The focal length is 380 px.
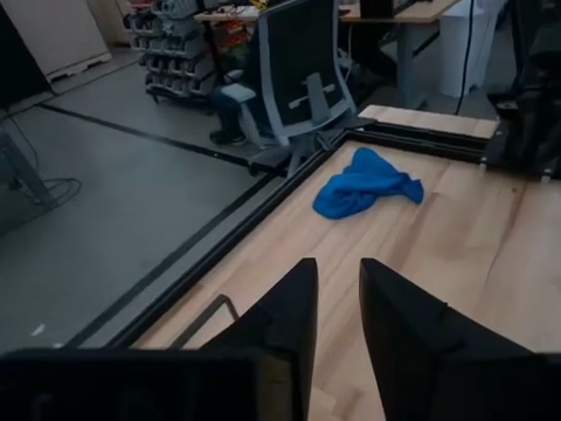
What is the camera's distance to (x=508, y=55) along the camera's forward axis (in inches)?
117.01

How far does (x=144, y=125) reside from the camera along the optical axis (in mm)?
3407

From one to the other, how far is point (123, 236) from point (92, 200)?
0.544 metres

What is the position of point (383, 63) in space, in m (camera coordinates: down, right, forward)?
(-1.009, 0.713, 2.563)

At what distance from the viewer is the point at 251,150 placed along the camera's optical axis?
9.058ft

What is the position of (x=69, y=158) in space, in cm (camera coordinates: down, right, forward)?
(-41.9, -169.7, 315.4)

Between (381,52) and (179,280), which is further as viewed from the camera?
(381,52)

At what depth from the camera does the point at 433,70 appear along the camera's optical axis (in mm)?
3036

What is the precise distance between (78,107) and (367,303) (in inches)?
181.82

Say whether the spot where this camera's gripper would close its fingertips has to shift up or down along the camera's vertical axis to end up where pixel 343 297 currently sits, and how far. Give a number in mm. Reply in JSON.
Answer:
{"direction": "down", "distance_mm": 108}

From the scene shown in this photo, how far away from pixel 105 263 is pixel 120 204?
545mm

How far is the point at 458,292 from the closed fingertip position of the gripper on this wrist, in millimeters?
481

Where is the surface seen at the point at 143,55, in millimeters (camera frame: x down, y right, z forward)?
(-1457, -1287, 3645)

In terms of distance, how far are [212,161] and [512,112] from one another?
2.390m

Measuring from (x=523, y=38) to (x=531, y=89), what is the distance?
0.734 ft

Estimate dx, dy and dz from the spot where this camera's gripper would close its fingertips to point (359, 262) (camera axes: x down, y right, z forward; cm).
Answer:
(6.3, 10.9, 48.7)

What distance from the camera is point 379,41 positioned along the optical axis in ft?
7.589

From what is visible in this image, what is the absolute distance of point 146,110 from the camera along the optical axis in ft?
12.005

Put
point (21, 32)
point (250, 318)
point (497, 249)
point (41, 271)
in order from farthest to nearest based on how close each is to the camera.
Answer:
1. point (21, 32)
2. point (41, 271)
3. point (497, 249)
4. point (250, 318)

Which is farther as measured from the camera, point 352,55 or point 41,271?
point 352,55

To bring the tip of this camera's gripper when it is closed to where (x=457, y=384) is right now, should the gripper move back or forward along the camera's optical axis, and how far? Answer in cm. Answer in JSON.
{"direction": "back", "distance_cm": 5.7}

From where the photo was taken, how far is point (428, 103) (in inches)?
106.84

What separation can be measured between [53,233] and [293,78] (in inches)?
67.82

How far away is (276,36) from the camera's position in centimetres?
167.7

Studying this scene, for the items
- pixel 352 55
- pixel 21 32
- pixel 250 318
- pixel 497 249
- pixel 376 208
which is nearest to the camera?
pixel 250 318

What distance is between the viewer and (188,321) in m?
0.578

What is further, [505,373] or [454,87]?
[454,87]
